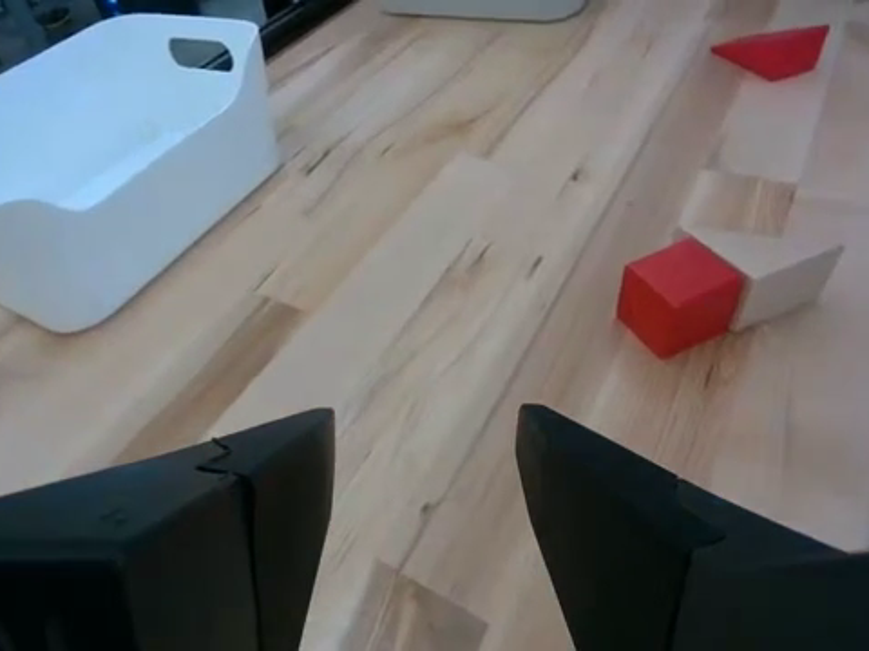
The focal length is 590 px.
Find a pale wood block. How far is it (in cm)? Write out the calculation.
Location: (784, 264)
Endpoints: (751, 326), (760, 236)
Size in the image = √((760 − 751)² + (326 − 236)²) = 90 px
True size ≈ 3.6 cm
Distance from the camera = focal length × true size / size in the image = 590 × 3.6 / 90 = 23.6 cm
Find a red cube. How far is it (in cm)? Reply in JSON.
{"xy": [679, 297], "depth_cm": 21.5}
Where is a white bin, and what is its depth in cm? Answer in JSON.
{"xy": [57, 181], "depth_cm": 38.6}
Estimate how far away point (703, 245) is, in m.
0.23
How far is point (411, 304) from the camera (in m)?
0.28
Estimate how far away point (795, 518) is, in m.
0.18
